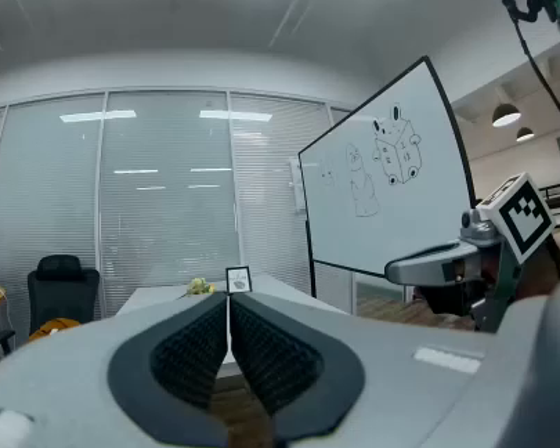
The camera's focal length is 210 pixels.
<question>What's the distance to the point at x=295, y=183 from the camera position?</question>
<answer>1.92m.</answer>
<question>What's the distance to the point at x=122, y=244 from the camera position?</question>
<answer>1.27m.</answer>
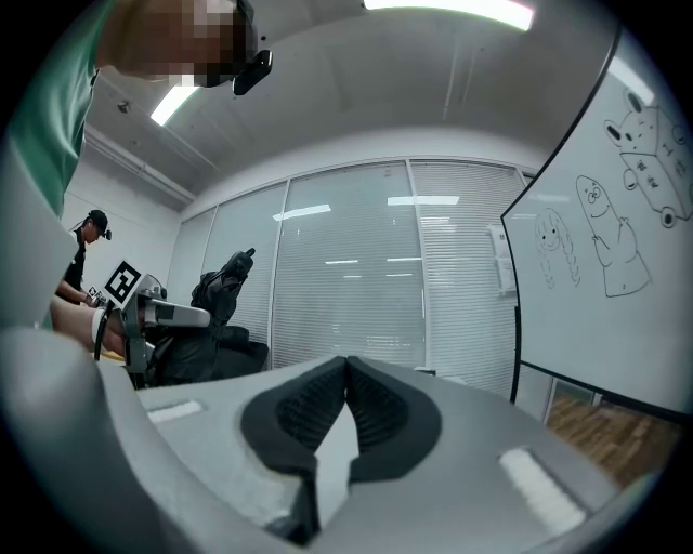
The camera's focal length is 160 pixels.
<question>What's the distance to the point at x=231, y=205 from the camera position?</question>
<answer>1.65m.</answer>
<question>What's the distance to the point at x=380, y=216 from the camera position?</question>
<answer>1.15m.</answer>
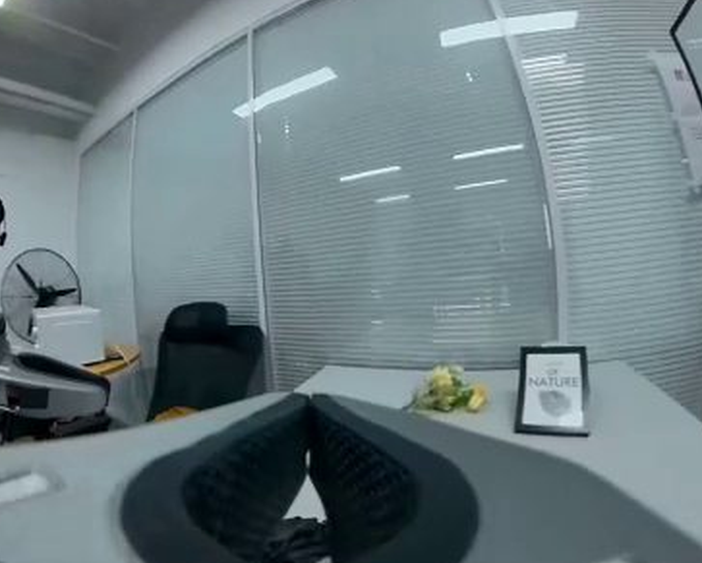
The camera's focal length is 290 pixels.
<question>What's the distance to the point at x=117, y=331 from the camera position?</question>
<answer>1.78m.</answer>
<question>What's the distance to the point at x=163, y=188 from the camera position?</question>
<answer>1.46m.</answer>
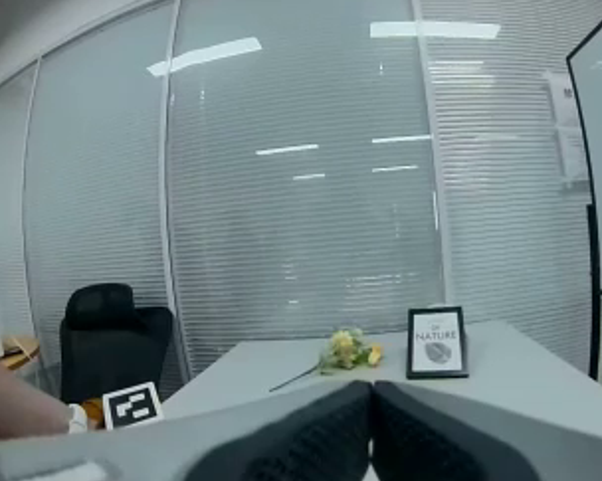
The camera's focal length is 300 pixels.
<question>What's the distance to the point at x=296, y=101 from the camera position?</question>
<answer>1.13m.</answer>
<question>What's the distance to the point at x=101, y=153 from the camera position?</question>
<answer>1.37m.</answer>
